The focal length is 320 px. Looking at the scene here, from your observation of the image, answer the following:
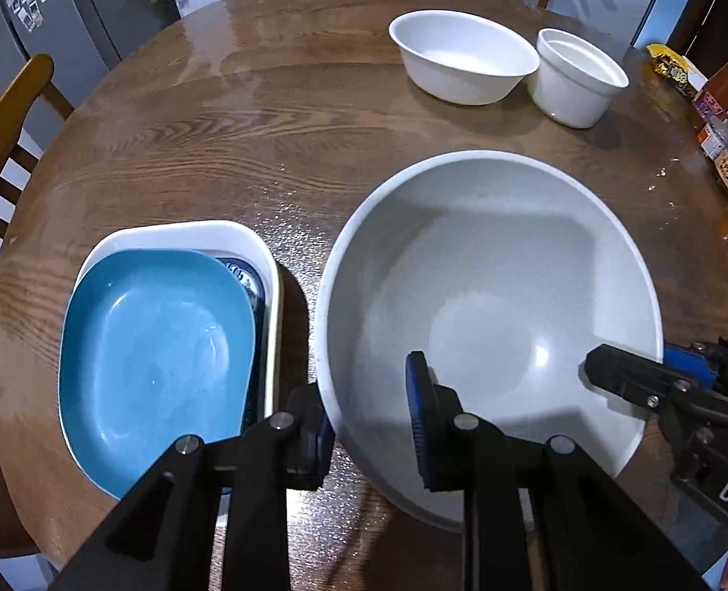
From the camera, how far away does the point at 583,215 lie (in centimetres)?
11.6

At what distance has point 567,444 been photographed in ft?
0.208

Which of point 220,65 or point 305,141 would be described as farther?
point 220,65

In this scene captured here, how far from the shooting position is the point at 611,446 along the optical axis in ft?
0.287

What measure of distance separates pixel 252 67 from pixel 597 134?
0.332m

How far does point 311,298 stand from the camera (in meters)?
0.161

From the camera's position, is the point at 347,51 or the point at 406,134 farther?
the point at 347,51

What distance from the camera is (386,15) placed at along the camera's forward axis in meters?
0.269

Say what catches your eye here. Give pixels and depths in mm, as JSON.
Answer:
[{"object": "large grey bowl", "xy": [488, 326], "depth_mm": 147}]

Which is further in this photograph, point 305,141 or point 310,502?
point 305,141

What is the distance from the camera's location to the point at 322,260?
16.7 centimetres

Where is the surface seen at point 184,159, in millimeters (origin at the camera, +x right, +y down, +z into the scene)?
(-138, -102, 199)

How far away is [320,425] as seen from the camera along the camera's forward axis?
3.22 inches

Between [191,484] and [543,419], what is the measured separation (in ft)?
0.465

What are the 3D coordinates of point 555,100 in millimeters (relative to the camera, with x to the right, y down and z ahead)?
(150, -153, 182)

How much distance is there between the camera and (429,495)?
0.277 feet

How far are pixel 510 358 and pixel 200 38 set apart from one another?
0.502 metres

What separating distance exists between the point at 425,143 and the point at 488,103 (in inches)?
3.13
